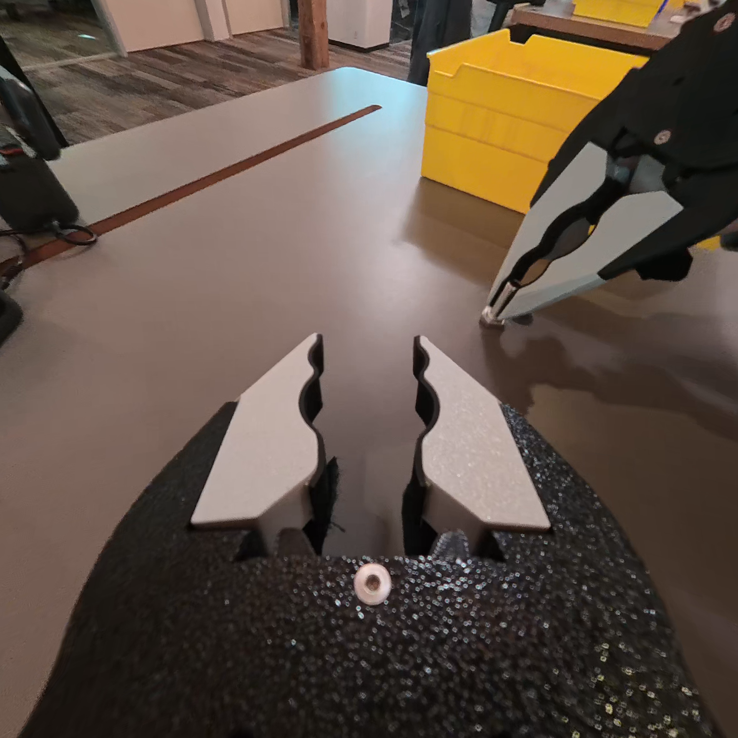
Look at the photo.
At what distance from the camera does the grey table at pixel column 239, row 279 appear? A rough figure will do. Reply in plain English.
It's 10 inches away.

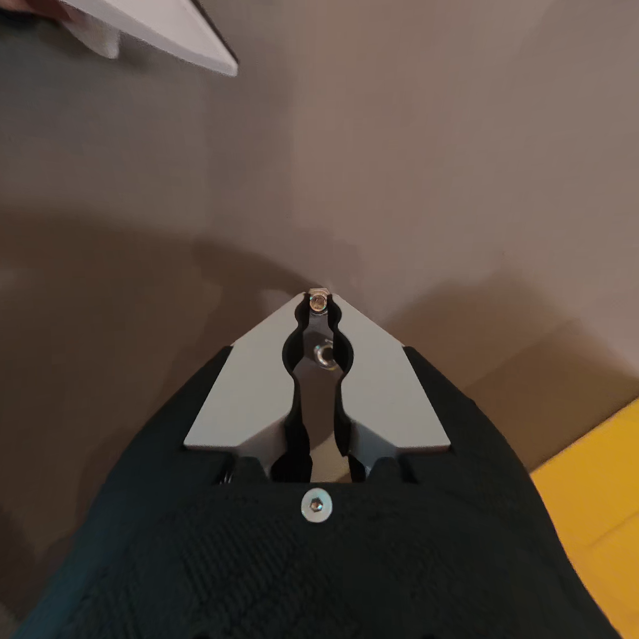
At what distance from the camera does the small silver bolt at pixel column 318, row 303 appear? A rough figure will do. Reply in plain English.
It's 6 inches away.

